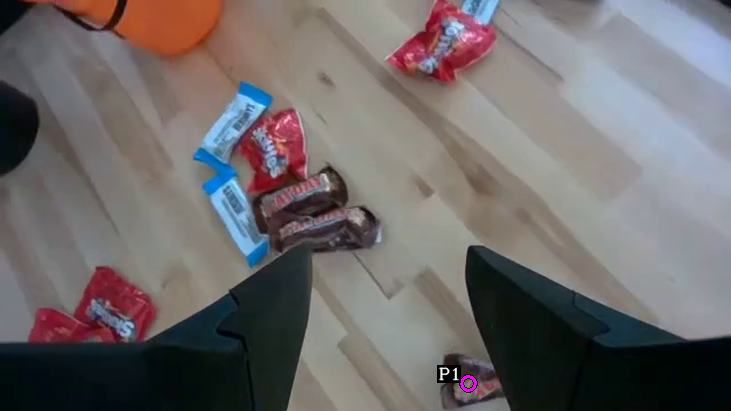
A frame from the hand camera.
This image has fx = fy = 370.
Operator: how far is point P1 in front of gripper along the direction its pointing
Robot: 10.6 cm.
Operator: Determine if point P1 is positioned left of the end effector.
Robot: no
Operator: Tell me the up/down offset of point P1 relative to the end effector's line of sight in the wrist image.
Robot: 15.6 cm down relative to the gripper axis.
